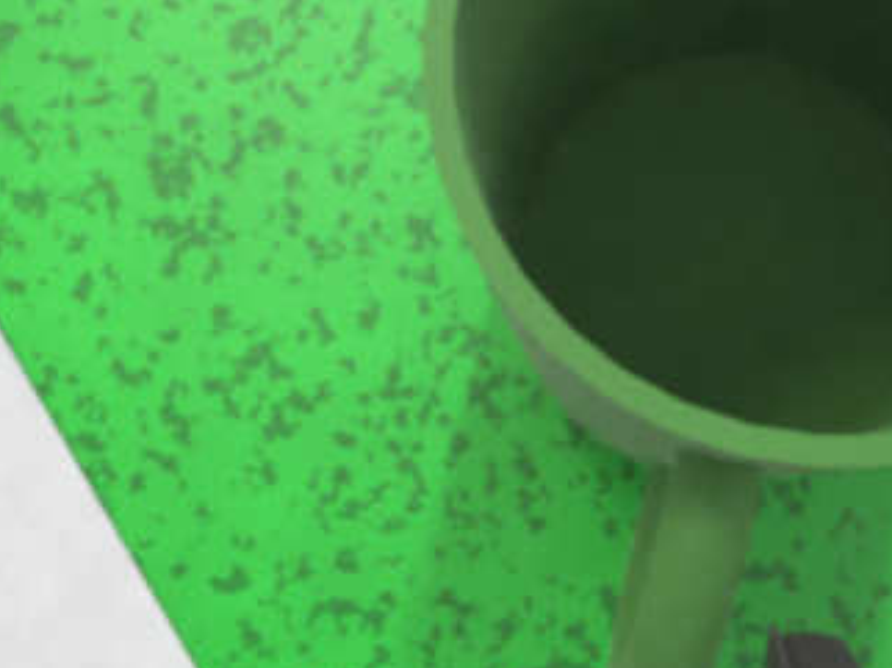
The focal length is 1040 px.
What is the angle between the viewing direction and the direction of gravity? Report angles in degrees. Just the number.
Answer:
12
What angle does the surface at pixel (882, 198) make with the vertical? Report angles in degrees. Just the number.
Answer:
90
